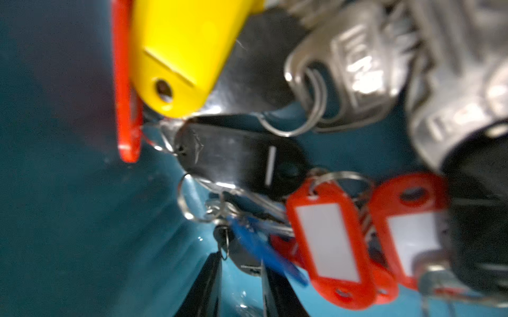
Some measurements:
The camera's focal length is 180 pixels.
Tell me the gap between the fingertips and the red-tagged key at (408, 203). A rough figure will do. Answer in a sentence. The red-tagged key at (408, 203) is located 7 cm from the end effector's fingertips.
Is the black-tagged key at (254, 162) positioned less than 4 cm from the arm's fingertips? nope
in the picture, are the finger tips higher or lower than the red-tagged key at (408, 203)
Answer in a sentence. In the picture, the finger tips appear lower than the red-tagged key at (408, 203).
